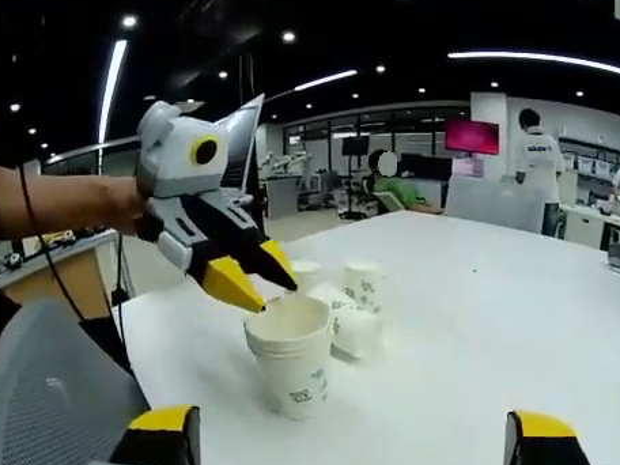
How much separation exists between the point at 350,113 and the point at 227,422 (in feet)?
18.993

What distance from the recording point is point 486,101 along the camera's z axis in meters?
3.962

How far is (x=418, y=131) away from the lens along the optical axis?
4963 millimetres

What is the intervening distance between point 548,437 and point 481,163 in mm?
3364

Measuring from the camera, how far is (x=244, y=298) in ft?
0.639

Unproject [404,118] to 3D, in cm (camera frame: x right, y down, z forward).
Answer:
(173.2, -225.4, 504.6)

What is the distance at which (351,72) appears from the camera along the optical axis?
4.020m

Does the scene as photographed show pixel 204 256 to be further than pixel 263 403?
No

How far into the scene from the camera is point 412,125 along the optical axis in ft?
16.393

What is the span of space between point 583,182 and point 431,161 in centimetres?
271.5

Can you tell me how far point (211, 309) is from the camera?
46.7cm

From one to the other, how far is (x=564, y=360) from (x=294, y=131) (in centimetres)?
596.9

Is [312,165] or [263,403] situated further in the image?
[312,165]

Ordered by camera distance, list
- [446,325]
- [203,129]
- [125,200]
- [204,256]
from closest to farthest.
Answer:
[204,256]
[203,129]
[125,200]
[446,325]

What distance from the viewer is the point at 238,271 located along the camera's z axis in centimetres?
20.7

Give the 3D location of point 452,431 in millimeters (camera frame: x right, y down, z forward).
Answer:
(121, 174, 184)

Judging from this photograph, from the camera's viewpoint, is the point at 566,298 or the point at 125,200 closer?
the point at 125,200

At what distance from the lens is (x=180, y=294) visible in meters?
0.537

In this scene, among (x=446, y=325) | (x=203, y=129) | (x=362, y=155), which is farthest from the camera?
(x=362, y=155)

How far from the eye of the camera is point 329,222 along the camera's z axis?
450.8cm

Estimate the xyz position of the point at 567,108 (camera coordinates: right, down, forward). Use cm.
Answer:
(406.8, -233.8, 298.3)

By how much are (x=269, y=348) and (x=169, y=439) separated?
0.142 metres

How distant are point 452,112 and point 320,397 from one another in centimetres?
566.4
